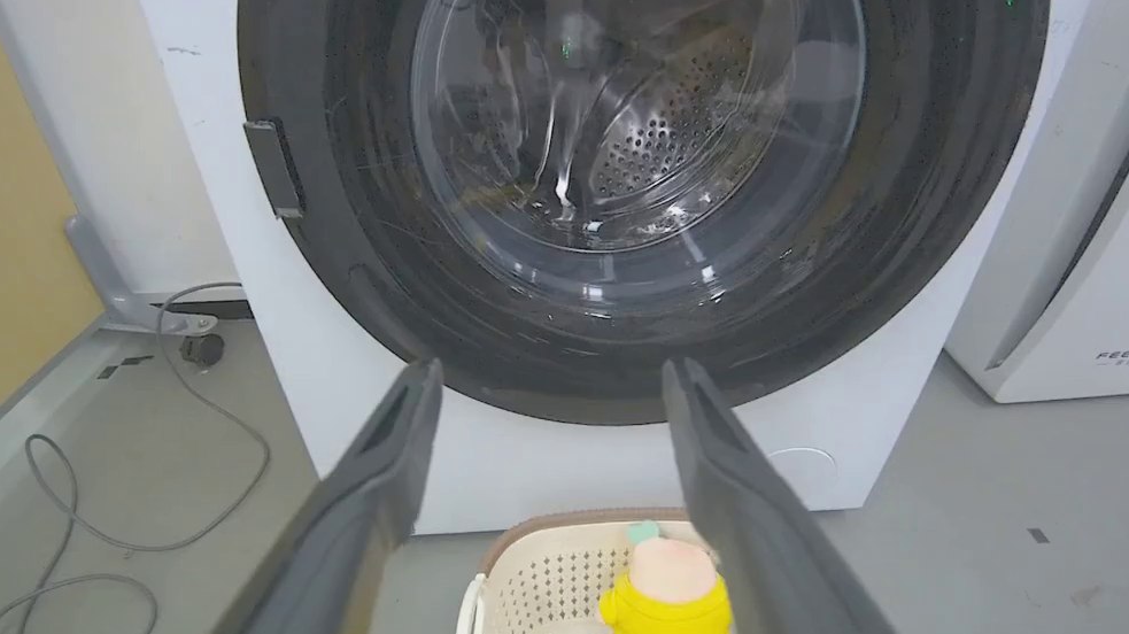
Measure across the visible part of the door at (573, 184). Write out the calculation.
Real size ~ 47.4 cm
Edges: (265, 184), (991, 184)
Size in pixels = 991 - 265 = 726 px
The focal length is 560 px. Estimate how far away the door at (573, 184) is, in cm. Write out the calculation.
Distance from the camera = focal length * real size / size in pixels = 560 * 47.4 / 726 = 36.6 cm
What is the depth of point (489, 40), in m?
0.37
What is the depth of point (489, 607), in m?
0.47
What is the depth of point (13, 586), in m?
0.64
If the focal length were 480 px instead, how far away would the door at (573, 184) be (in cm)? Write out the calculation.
Distance from the camera = focal length * real size / size in pixels = 480 * 47.4 / 726 = 31.3 cm
